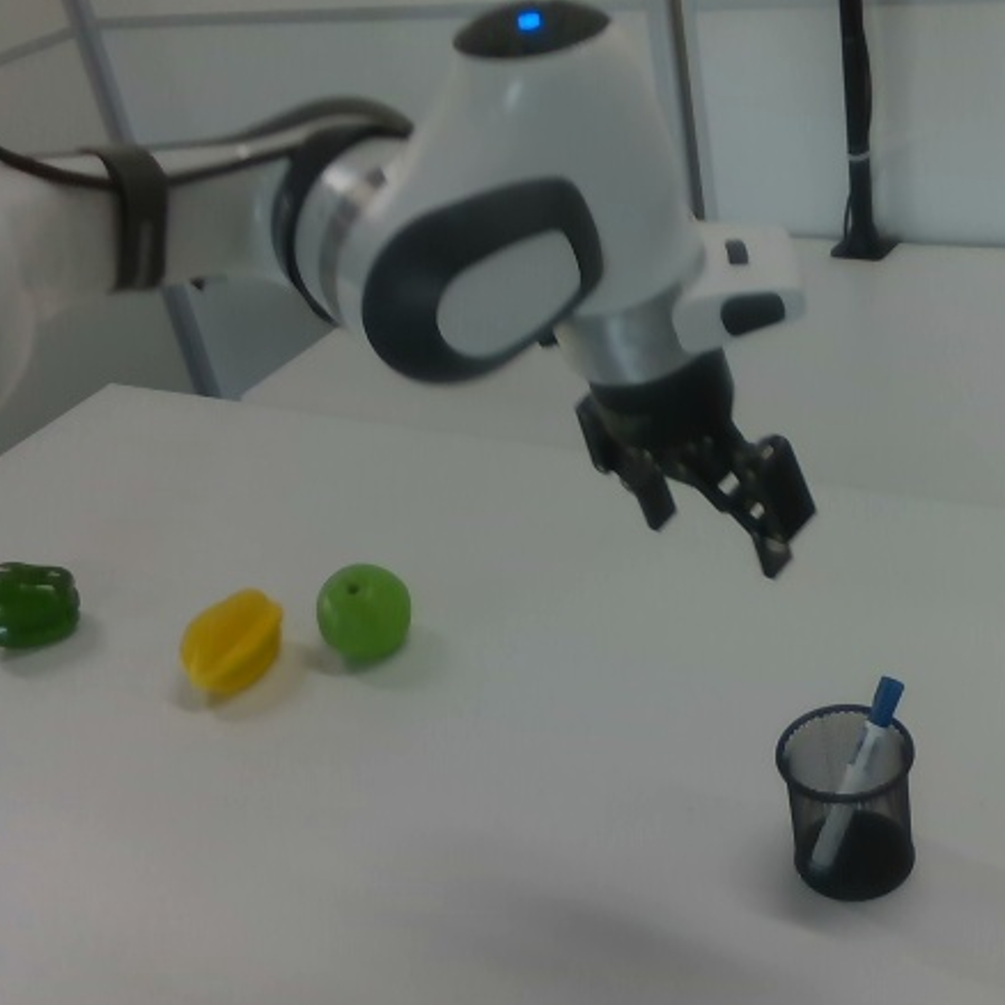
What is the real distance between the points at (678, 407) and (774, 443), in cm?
5.8
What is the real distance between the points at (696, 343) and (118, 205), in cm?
27.1
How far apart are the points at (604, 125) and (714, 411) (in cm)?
18.2
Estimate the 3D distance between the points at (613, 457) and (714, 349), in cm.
14.2
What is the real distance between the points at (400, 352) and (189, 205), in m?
0.126
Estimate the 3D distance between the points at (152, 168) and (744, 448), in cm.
32.2
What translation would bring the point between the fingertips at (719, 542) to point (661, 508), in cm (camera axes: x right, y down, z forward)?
-3.5, -2.1, 1.7
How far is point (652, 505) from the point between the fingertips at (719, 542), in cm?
4.7
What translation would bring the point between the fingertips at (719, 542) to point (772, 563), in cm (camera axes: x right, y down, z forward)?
2.9, 1.2, -4.1
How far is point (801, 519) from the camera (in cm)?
77.0
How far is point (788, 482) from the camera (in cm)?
75.2
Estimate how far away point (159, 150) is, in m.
0.630
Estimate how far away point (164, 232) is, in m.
0.627
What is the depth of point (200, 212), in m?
0.636
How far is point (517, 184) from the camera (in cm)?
59.6
